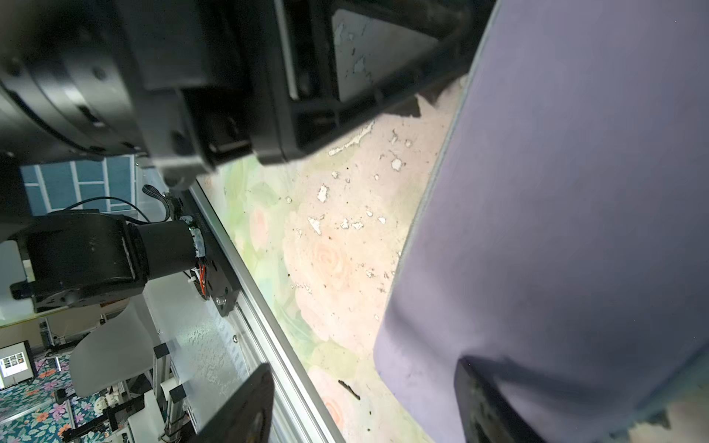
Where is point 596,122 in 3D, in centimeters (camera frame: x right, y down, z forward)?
(6.1, -2.6, 6.3)

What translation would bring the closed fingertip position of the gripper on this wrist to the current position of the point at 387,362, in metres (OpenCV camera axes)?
(0.014, 0.012, 0.031)

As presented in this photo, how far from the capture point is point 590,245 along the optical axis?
6.9 centimetres

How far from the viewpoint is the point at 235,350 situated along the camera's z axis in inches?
13.24

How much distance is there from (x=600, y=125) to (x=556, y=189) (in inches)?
0.66

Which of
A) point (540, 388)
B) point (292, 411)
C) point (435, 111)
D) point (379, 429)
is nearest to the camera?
point (540, 388)

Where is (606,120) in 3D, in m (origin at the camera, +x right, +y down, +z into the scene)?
(0.062, -0.026, 0.062)

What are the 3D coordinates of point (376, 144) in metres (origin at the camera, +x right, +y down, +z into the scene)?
(0.011, -0.046, 0.145)

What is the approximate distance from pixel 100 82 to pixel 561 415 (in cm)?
18.5

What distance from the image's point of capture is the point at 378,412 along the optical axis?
0.596 ft

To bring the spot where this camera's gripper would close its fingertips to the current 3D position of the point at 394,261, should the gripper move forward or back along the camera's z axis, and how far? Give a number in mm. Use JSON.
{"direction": "forward", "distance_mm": 55}

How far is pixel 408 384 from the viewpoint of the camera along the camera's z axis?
0.393ft

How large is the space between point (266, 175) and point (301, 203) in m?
0.050

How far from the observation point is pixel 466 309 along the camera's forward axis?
0.298ft

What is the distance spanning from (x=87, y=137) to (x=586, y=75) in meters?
0.165

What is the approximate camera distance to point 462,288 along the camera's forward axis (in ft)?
0.295

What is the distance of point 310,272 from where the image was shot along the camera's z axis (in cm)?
20.4

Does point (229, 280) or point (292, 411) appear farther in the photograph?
point (229, 280)

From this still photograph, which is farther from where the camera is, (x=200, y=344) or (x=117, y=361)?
(x=117, y=361)

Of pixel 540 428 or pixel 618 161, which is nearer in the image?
pixel 618 161

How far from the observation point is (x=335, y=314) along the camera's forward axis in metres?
0.193

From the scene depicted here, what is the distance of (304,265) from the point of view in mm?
208

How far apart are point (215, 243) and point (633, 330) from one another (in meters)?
0.354

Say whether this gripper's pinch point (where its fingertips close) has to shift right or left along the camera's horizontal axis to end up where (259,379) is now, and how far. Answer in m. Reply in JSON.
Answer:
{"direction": "left", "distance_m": 0.033}

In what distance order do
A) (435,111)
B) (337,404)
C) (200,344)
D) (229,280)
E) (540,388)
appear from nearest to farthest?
(540,388), (435,111), (337,404), (229,280), (200,344)

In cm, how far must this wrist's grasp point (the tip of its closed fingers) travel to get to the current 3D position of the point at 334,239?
9.7

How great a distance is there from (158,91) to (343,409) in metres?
0.227
